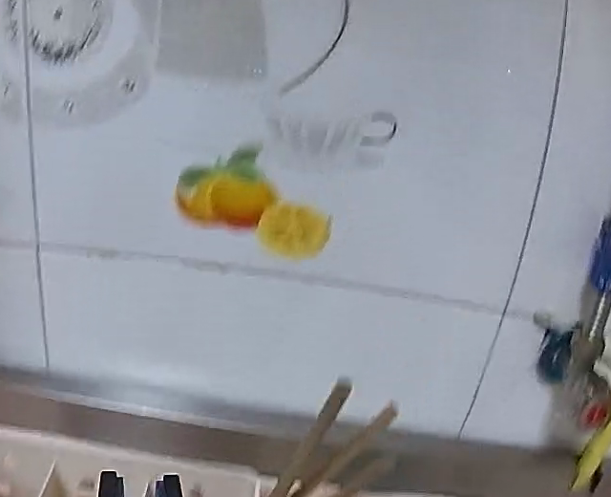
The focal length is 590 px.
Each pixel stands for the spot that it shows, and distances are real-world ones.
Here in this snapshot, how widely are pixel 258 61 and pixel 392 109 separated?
84mm

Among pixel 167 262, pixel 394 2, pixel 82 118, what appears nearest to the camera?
pixel 394 2

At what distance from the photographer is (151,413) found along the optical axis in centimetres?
41.2

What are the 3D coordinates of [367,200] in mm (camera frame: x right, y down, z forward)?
(40, -31, 371)

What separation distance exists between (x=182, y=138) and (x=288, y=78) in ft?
0.248

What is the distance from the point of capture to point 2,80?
0.338 metres

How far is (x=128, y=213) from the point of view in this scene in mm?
376

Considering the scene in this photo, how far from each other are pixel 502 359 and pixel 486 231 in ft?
0.327

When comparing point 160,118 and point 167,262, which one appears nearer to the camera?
point 160,118

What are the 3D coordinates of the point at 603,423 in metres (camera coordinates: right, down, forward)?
(0.203, 0.100, 0.339)

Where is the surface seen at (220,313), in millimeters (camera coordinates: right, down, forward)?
(-59, 45, 404)

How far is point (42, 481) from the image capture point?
1.081 feet

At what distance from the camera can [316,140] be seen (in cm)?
35.7

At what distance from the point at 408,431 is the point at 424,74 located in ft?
0.849

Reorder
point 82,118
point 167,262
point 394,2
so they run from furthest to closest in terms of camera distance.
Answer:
1. point 167,262
2. point 82,118
3. point 394,2

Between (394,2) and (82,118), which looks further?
(82,118)

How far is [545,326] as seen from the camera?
0.400m

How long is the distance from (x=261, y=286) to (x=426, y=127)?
0.152m

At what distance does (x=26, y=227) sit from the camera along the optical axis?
1.247 feet

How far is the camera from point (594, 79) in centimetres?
33.4

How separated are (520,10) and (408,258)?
6.97 inches

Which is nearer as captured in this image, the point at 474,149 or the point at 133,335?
the point at 474,149

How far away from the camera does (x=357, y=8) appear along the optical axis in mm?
326
